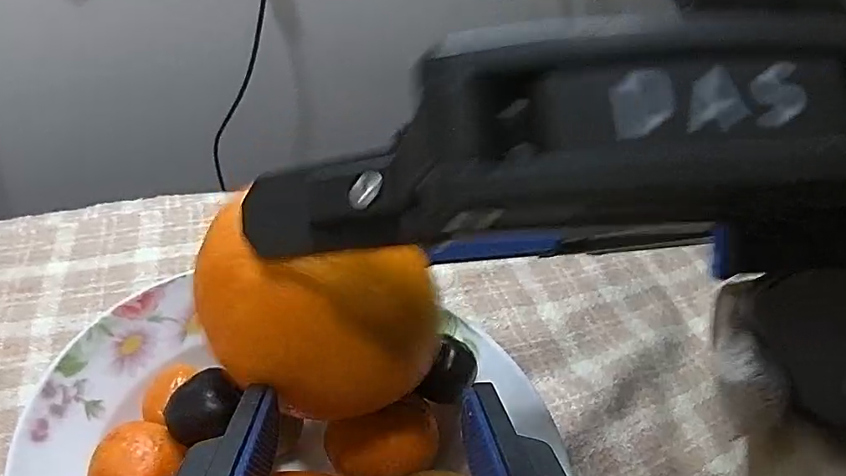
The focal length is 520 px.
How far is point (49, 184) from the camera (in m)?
0.390
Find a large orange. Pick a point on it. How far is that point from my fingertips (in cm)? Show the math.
Where the fingertips would meet: pixel (370, 398), depth ≈ 13.1 cm
Large orange: pixel (336, 333), depth ≈ 12.2 cm
Ahead = object depth − fingertip depth = 12.2 − 13.1 = -0.9 cm
Right of the fingertips ≈ -0.8 cm
Down from the fingertips ≈ -1.8 cm
Distance = √(ahead² + right² + down²) = √((-0.9)² + (-0.8)² + (-1.8)²) = 2.2 cm
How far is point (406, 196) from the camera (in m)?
0.084
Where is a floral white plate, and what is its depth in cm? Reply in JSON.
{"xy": [94, 381], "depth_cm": 15.7}
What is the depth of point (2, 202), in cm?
38.2
